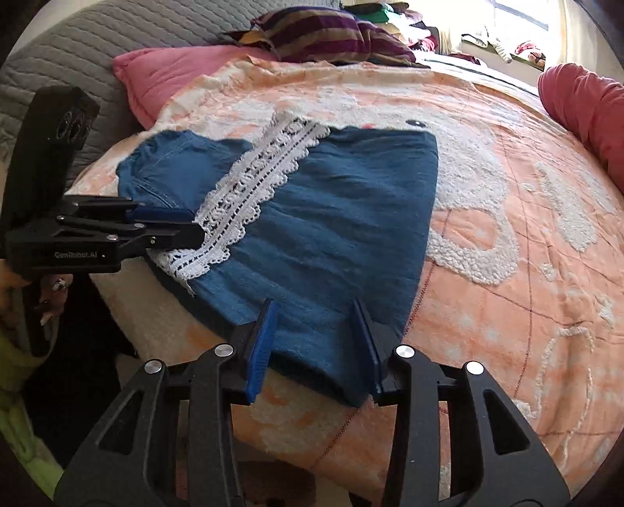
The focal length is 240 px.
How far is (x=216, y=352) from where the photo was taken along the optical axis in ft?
0.240

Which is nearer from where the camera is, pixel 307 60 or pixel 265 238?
pixel 265 238

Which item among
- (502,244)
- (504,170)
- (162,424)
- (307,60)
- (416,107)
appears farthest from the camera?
(307,60)

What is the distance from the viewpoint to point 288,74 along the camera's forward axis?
50.1 cm

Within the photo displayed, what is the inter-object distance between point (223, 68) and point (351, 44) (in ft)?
1.352

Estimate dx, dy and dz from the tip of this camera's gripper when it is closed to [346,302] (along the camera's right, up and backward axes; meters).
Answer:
(0.017, 0.009, 0.008)

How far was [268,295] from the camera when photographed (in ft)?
0.419

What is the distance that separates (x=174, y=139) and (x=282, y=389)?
287 mm

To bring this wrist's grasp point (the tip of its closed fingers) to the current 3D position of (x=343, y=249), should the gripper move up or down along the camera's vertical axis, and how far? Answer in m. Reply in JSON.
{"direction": "up", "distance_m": 0.037}

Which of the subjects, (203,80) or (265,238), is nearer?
(265,238)

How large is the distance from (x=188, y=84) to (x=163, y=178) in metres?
0.433

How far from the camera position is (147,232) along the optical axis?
0.123 meters

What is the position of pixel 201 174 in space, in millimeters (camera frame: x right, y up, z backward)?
(-115, 78, -223)

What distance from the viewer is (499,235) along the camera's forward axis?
5.64 inches

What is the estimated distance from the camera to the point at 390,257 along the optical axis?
0.424 ft

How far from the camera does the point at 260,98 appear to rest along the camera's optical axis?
44.6 cm

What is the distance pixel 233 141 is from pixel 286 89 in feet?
1.107

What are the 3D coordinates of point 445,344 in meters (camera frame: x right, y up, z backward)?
(0.069, -0.049, -0.103)

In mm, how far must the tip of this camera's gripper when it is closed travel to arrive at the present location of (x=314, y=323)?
14

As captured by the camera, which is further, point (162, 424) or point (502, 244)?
point (502, 244)

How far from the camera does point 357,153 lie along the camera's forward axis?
0.202 m

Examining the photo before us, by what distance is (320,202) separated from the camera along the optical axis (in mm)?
161

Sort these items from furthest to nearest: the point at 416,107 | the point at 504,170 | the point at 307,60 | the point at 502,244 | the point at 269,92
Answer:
the point at 307,60 → the point at 269,92 → the point at 416,107 → the point at 504,170 → the point at 502,244

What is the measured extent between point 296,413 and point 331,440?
23 millimetres

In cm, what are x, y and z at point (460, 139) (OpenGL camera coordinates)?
(20.2, 14.9, -25.6)

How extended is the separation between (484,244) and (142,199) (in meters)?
0.289

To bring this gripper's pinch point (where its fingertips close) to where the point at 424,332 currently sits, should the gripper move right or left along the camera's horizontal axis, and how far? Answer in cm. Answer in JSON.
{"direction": "right", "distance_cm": 5.7}
